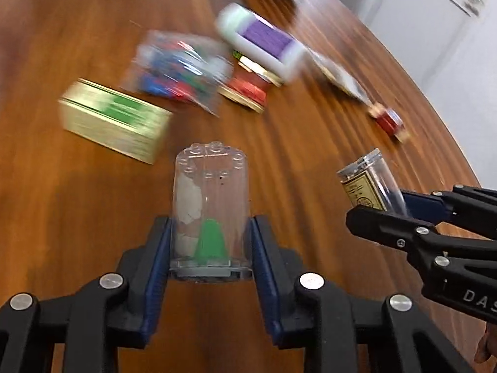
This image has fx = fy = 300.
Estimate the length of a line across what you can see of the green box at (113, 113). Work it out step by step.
Real span ≈ 4.2 cm
Edges: (101, 145), (122, 93)
Span in pixels = √((122 − 101)² + (145 − 93)²) = 56 px
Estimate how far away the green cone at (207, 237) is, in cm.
11.0
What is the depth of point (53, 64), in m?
0.26
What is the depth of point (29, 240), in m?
0.16
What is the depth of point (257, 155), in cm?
25.1
